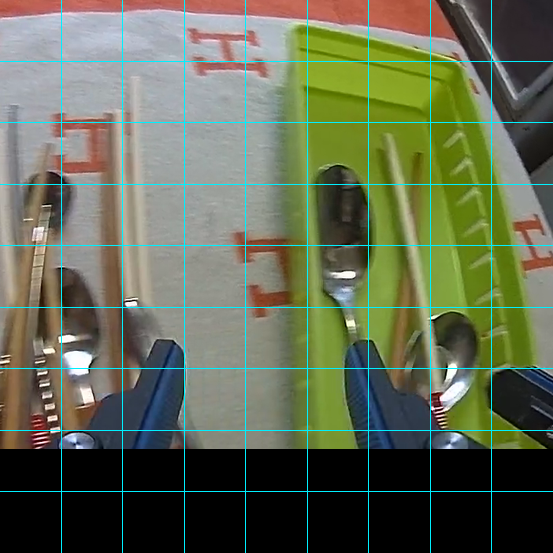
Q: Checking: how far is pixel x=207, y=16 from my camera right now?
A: The depth is 30.6 centimeters.
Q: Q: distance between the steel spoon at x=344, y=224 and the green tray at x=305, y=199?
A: Around 3.6 centimeters, point to point.
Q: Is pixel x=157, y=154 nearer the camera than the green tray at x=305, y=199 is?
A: No.
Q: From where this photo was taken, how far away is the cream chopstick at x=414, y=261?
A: It's roughly 25.1 centimeters from the lens.
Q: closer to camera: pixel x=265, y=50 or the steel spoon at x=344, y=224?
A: The steel spoon at x=344, y=224 is the nearer one.
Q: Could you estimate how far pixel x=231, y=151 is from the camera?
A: 26.5 centimeters.
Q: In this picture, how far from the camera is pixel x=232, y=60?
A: The depth is 29.4 centimeters.
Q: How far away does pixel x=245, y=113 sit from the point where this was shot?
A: Around 27.8 centimeters.
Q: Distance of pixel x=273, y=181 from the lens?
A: It's 26.4 centimeters away.
